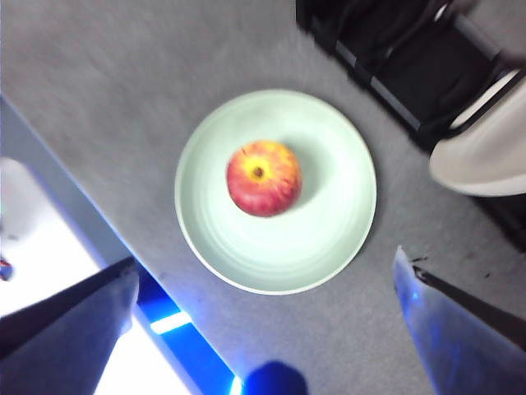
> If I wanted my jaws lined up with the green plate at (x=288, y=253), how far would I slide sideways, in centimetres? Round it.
2 centimetres to the right, approximately.
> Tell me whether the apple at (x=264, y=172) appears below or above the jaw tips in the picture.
In the picture, the apple at (x=264, y=172) is above the jaw tips.
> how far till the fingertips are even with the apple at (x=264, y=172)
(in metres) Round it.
About 0.19 metres, forward only.
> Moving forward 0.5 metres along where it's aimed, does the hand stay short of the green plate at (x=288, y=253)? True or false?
False
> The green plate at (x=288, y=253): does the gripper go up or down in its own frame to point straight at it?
It's down.
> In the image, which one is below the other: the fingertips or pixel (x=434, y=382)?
Pixel (x=434, y=382) appears below the fingertips in the image.
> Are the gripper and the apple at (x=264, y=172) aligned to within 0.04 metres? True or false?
True
